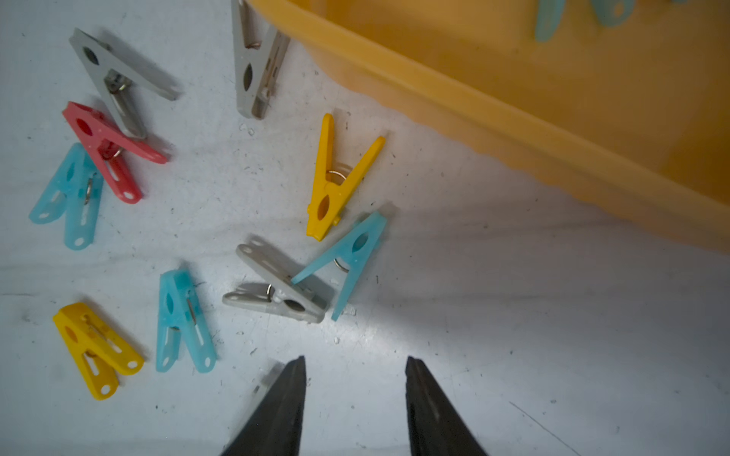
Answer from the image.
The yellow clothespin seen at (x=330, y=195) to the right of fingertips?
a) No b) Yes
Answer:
a)
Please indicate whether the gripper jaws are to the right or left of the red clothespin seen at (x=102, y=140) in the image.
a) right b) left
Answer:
a)
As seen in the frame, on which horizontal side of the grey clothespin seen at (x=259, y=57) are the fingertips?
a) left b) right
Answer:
b)
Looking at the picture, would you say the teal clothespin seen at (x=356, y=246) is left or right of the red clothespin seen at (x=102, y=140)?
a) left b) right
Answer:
b)
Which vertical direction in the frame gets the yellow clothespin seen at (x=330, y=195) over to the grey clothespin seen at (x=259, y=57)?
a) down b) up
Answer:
b)
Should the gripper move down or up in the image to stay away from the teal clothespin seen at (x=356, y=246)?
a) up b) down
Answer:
b)
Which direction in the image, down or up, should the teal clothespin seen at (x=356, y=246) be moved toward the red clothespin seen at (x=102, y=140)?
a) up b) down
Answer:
a)
